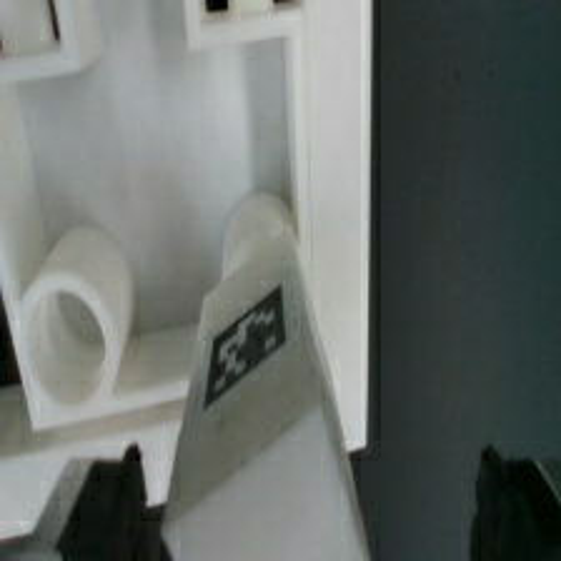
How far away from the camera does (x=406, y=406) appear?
19.1 cm

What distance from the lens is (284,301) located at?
3.73 inches

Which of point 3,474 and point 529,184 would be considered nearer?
point 3,474

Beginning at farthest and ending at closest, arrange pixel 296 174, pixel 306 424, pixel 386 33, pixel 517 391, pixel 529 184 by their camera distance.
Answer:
pixel 517 391, pixel 529 184, pixel 386 33, pixel 296 174, pixel 306 424

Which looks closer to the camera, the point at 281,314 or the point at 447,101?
the point at 281,314

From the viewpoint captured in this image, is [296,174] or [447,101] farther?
[447,101]

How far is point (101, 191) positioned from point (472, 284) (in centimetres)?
15.8

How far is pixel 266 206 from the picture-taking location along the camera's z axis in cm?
14.7

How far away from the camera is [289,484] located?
0.07 m

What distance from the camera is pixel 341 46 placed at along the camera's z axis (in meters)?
0.12

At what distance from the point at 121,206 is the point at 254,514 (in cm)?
10.6

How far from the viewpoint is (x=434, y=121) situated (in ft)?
0.53

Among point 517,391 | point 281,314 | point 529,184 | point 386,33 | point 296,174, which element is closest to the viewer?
point 281,314

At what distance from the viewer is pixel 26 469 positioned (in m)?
0.14

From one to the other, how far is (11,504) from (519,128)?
216mm

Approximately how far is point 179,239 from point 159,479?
0.172ft

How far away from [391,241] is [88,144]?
12.2cm

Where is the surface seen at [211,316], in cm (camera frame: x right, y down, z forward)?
(-1.9, 0.6, 10.3)

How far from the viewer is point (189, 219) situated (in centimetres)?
15.5

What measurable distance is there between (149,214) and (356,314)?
0.08 metres

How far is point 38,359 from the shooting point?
13.8cm

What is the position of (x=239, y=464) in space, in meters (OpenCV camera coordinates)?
(-0.008, 0.018, 0.068)

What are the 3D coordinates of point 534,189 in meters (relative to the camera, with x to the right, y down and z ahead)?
(0.109, -0.021, 0.173)
